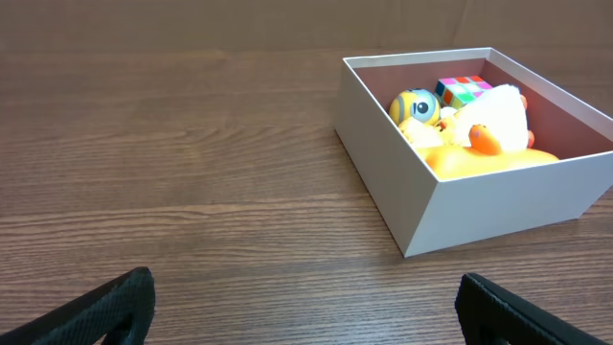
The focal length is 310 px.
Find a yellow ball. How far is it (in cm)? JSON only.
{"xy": [416, 102], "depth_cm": 34.5}
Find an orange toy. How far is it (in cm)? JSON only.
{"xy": [456, 162], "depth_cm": 25.9}
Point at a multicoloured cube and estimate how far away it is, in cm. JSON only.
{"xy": [458, 91], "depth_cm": 35.5}
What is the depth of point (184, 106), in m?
0.420
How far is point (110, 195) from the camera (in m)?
0.297
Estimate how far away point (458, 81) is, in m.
0.369
